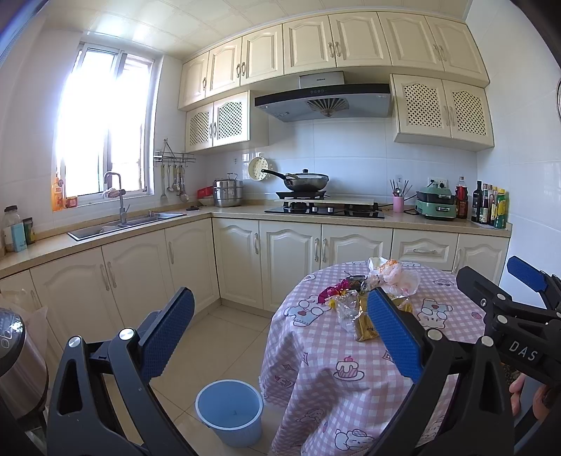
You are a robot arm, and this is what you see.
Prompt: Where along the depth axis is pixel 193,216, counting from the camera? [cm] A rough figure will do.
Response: 136 cm

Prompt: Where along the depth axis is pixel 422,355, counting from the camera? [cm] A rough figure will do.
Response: 6 cm

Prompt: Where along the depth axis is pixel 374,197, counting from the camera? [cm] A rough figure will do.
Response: 157 cm

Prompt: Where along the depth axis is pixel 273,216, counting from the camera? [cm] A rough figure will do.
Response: 133 cm

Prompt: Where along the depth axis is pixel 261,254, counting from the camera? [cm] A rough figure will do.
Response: 142 cm

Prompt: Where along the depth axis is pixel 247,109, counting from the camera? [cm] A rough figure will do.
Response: 154 cm

